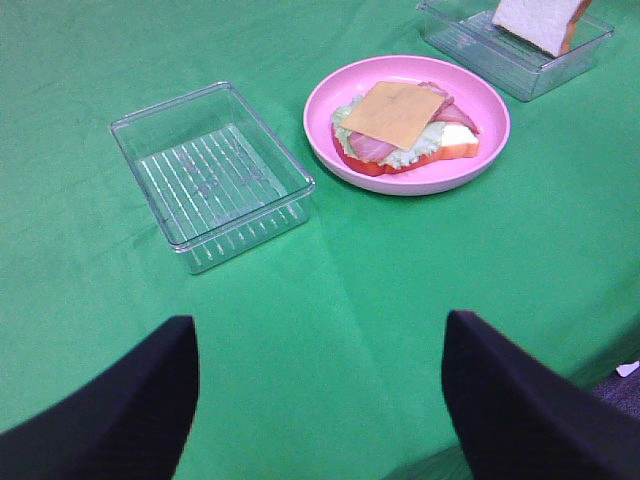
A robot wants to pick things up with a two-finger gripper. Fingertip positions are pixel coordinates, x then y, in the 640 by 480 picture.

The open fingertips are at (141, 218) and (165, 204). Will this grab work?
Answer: Yes

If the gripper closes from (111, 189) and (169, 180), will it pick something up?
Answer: Yes

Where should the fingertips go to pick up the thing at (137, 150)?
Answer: [[244, 152], [280, 133]]

